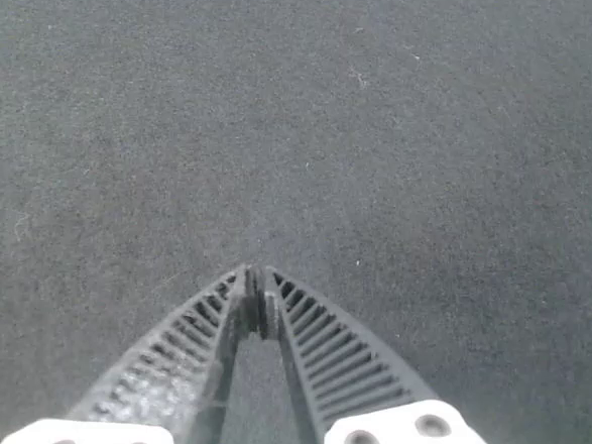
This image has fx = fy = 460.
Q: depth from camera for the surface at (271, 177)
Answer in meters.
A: 0.197 m.
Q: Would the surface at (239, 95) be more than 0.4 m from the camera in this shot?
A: No.
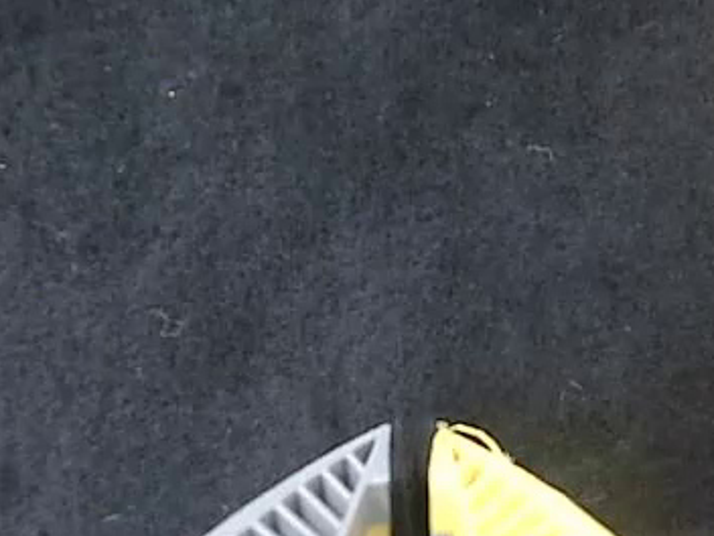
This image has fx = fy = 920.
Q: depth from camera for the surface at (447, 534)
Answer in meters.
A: 0.112 m.
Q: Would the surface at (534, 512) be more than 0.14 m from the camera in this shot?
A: No.
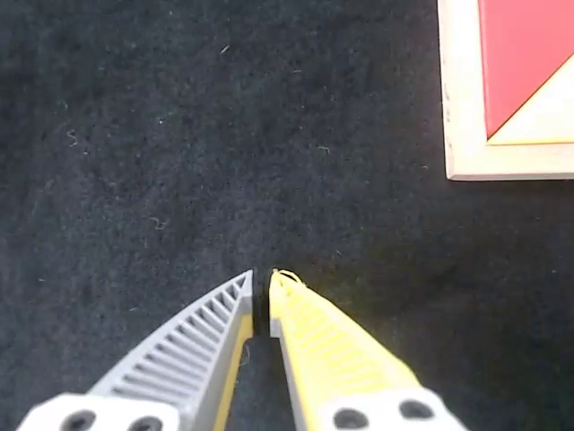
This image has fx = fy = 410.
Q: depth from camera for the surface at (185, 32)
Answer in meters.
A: 0.151 m.
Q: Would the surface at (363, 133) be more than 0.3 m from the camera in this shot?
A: No.
